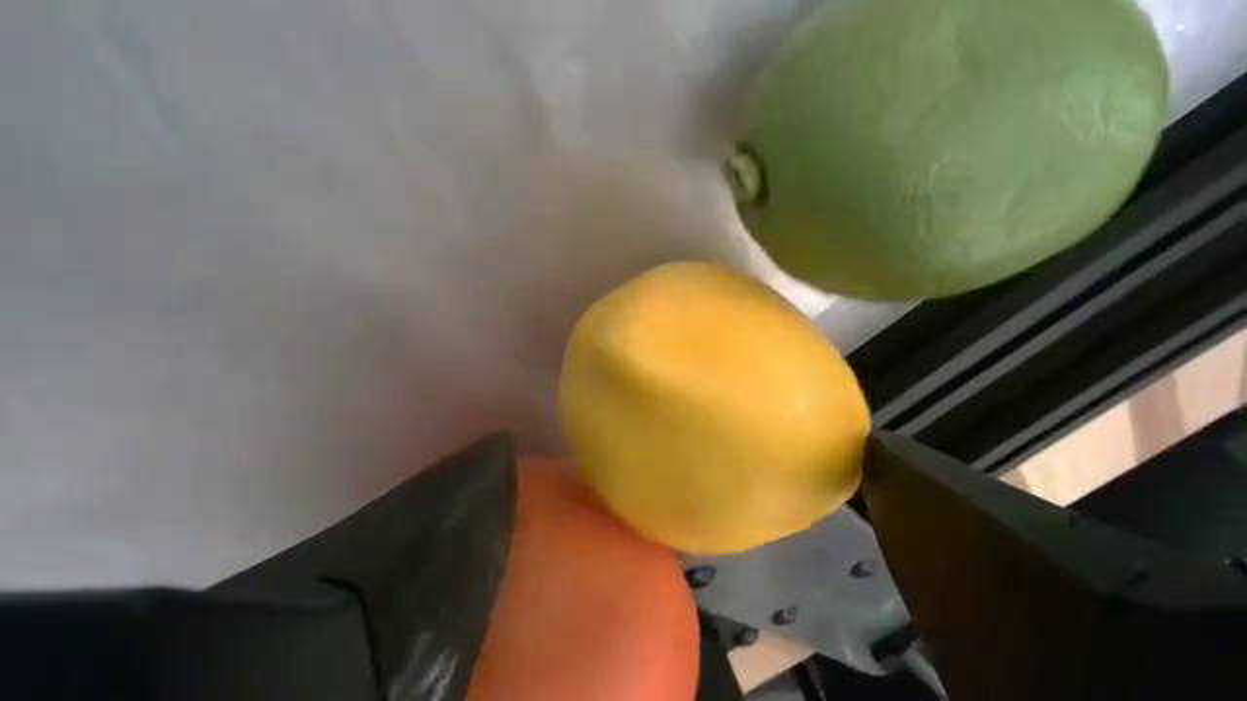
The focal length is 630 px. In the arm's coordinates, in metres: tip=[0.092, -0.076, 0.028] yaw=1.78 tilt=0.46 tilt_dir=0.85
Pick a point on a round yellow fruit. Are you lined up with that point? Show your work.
Round yellow fruit: at (712, 405)
Where the gripper would land: (689, 460)
Gap right in the image ≈ 0.001 m
Gap up in the image ≈ 0.018 m
Image right, in the arm's axes = (cos(yaw), sin(yaw)) = (cos(1.78), sin(1.78)) = (-0.208, 0.978)
Image up, in the arm's axes = (-sin(yaw), cos(yaw)) = (-0.978, -0.208)
Move = gap right · image right + gap up · image up = 0.001 · (-0.208, 0.978) + 0.018 · (-0.978, -0.208) = (-0.018, -0.003) m
New position = tip + move = (0.092, -0.076) + (-0.018, -0.003) = (0.074, -0.079) m
Distance to move = √((-0.018)² + (-0.003)²) = 0.018 m
Lined up (within 0.02 m)? 0.018 < 0.02, so yes
